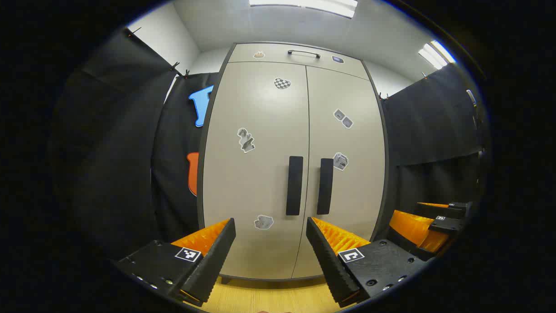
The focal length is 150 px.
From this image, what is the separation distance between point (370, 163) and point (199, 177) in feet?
1.409

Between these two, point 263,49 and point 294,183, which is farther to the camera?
point 263,49

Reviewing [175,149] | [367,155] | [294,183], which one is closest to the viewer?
[294,183]

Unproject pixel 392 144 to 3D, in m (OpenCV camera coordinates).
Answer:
(0.820, -0.099, 0.795)

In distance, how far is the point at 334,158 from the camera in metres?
0.323

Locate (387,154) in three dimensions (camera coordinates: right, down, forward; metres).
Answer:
(0.316, -0.009, 0.333)

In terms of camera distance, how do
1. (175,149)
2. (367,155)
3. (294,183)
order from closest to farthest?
(294,183) → (367,155) → (175,149)

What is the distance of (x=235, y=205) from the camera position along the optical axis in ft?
0.980

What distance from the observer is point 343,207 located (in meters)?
0.314

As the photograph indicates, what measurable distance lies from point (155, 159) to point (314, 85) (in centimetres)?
89.9

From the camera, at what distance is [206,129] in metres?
0.304

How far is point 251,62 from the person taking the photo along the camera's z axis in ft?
1.122

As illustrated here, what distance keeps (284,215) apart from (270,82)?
37.6cm

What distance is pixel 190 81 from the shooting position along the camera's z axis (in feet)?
2.432

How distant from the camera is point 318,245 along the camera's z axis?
100 millimetres

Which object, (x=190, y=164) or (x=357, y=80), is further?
(x=190, y=164)

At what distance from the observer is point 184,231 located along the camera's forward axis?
0.624m

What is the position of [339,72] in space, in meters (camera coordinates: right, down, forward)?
(0.199, -0.305, 0.362)

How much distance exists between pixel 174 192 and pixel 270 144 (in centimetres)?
70.5

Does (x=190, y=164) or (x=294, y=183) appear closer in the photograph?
(x=294, y=183)

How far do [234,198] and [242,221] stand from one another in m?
0.066

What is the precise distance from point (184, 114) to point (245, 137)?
2.243 feet

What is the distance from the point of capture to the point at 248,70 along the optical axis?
337 mm
